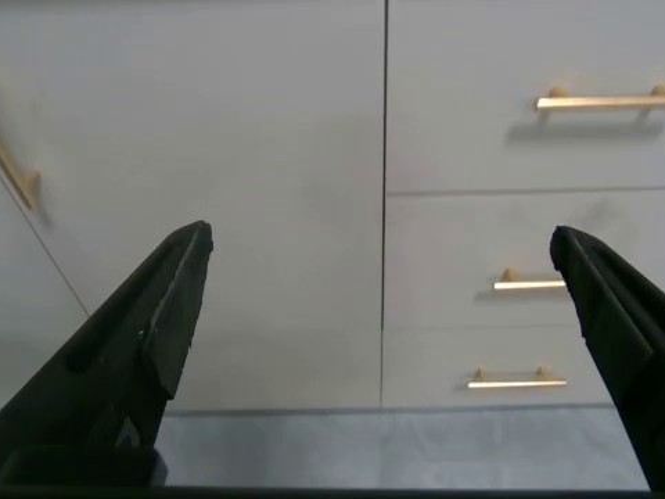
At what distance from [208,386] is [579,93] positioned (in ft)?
2.165

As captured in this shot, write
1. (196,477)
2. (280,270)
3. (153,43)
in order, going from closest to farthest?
1. (153,43)
2. (280,270)
3. (196,477)

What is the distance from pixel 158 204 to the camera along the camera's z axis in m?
0.479

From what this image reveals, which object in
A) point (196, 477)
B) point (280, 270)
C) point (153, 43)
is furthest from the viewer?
point (196, 477)

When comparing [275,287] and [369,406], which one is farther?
[369,406]

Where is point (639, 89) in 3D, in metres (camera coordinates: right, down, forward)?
(0.265, -0.138, 0.377)

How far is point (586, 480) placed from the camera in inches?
28.97

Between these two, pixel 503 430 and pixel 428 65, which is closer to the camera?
pixel 428 65

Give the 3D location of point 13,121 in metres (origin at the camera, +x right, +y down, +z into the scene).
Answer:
(-0.285, -0.115, 0.416)

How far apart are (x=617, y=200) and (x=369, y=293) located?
293 mm

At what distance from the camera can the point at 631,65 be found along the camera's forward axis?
0.364 m

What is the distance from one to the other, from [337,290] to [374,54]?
0.291 m

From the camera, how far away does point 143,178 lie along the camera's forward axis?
17.91 inches

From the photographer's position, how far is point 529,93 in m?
0.383

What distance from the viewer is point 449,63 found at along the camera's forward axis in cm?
36.6

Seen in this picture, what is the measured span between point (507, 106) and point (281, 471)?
67.1cm

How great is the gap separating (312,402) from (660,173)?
598 millimetres

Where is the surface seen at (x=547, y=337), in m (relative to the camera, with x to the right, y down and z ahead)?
(0.305, 0.124, 0.627)

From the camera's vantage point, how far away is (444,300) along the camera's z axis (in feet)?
1.881

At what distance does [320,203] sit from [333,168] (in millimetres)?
45

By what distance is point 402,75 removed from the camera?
1.229ft

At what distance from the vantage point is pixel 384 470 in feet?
2.490
